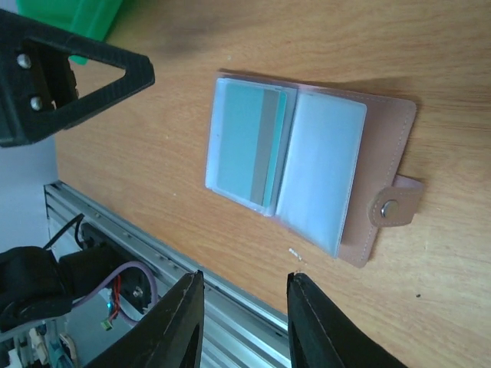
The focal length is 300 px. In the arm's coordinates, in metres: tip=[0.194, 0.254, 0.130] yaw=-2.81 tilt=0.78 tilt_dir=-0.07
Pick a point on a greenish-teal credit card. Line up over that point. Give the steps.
Greenish-teal credit card: pixel (249, 146)
Going straight down, the gripper lands at: (380, 212)
Offset right in the image: about -0.092 m
Offset up in the image: about 0.038 m
Image right, in the arm's axes = (cos(yaw), sin(yaw)) = (cos(-2.81), sin(-2.81)) = (-0.946, -0.326)
Image up, in the arm's axes = (-sin(yaw), cos(yaw)) = (0.326, -0.946)
Move = offset right * image right + offset up * image up = -0.092 * (-0.946, -0.326) + 0.038 * (0.326, -0.946) = (0.099, -0.006) m
New position = tip + move = (0.194, 0.254) + (0.099, -0.006) = (0.293, 0.248) m
Length of the move = sqrt(0.099^2 + (-0.006)^2) = 0.099 m
Lined up before moving (within 0.02 m)? 0.099 >= 0.02, so no
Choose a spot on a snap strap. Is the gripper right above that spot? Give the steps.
Snap strap: pixel (395, 207)
Going straight down, the gripper lands at: (380, 212)
Offset right in the image: about 0.018 m
Offset up in the image: about 0.012 m
Image right, in the arm's axes = (cos(yaw), sin(yaw)) = (cos(-2.81), sin(-2.81)) = (-0.946, -0.326)
Image up, in the arm's axes = (-sin(yaw), cos(yaw)) = (0.326, -0.946)
Move = offset right * image right + offset up * image up = 0.018 * (-0.946, -0.326) + 0.012 * (0.326, -0.946) = (-0.013, -0.017) m
New position = tip + move = (0.194, 0.254) + (-0.013, -0.017) = (0.181, 0.237) m
Length of the move = sqrt((-0.013)^2 + (-0.017)^2) = 0.021 m
Lined up (within 0.02 m)? 0.021 >= 0.02, so no
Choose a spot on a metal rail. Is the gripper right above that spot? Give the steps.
Metal rail: pixel (231, 307)
Going straight down, the gripper lands at: (380, 212)
Offset right in the image: about -0.136 m
Offset up in the image: about -0.125 m
Image right, in the arm's axes = (cos(yaw), sin(yaw)) = (cos(-2.81), sin(-2.81)) = (-0.946, -0.326)
Image up, in the arm's axes = (-sin(yaw), cos(yaw)) = (0.326, -0.946)
Move = offset right * image right + offset up * image up = -0.136 * (-0.946, -0.326) + (-0.125) * (0.326, -0.946) = (0.088, 0.163) m
New position = tip + move = (0.194, 0.254) + (0.088, 0.163) = (0.282, 0.417) m
Length of the move = sqrt(0.088^2 + 0.163^2) = 0.185 m
Lined up (within 0.02 m)? 0.185 >= 0.02, so no
